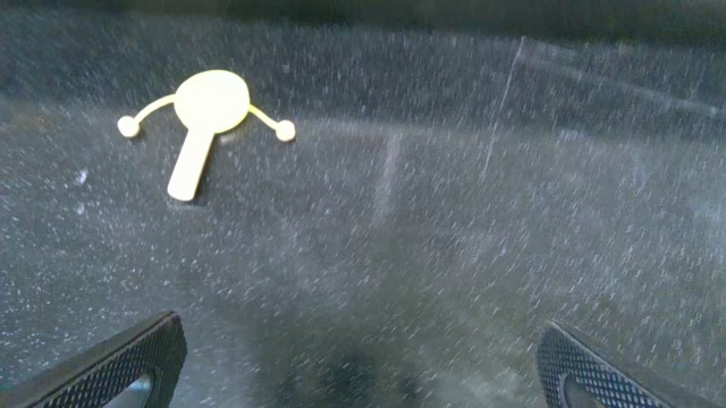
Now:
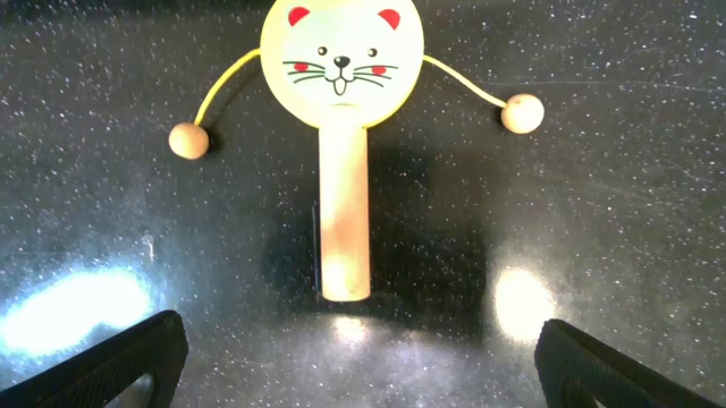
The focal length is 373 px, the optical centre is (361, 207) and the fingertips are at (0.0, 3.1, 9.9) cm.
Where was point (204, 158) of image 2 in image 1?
[134, 138]
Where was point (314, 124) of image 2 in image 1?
[187, 126]
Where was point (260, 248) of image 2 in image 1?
[145, 181]
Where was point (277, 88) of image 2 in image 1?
[178, 112]
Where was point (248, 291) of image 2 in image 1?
[130, 202]
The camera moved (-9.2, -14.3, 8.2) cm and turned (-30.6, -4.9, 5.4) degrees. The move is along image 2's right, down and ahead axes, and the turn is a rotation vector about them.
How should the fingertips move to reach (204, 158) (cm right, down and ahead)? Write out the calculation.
Same point in image 1: (134, 138)
Lens distortion: small
Corrected for the turn = (134, 138) rotated by (30.6, 4.9, -5.4) degrees = (105, -76)
Parallax in y = -76 - 158 = -234 px
Pixels from centre = -76 - 207 = -283 px
Depth = (focal length * move down - pixels from centre * move ahead) / parallax = (373 * (-14.3) - (-283) * 8.2) / (-234) = (-5333.9 - (-2320.6)) / (-234) = -3013.3 / (-234) = 12.9 cm
Right of the camera = (x - centre x) * depth / focal length = (204 - 361) * 12.9 / 373 = -5.4 cm
Down from the camera = (y - centre y) * depth / focal length = (158 - 207) * 12.9 / 373 = -1.7 cm
From the fingertips = (right, down, depth) - fingertips = (-5.4, -1.7, 12.9) - (0.0, 3.1, 9.9) = (-5.4, -4.8, 3.0) cm
Would the fingertips close on that exact spot? no
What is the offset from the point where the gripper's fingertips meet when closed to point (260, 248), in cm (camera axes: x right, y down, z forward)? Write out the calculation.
Same point in image 1: (145, 181)
Lens distortion: small
Corrected for the turn = (145, 181) rotated by (30.6, 4.9, -5.4) degrees = (139, -18)
Parallax in y = -18 - 248 = -266 px
Pixels from centre = -18 - 207 = -225 px
Depth = (focal length * move down - pixels from centre * move ahead) / parallax = (373 * (-14.3) - (-225) * 8.2) / (-266) = (-5333.9 - (-1845)) / (-266) = -3488.9 / (-266) = 13.1 cm
Right of the camera = (x - centre x) * depth / focal length = (260 - 361) * 13.1 / 373 = -3.5 cm
Down from the camera = (y - centre y) * depth / focal length = (248 - 207) * 13.1 / 373 = 1.4 cm
From the fingertips = (right, down, depth) - fingertips = (-3.5, 1.4, 13.1) - (0.0, 3.1, 9.9) = (-3.5, -1.7, 3.2) cm
Would the fingertips close on that exact spot? no
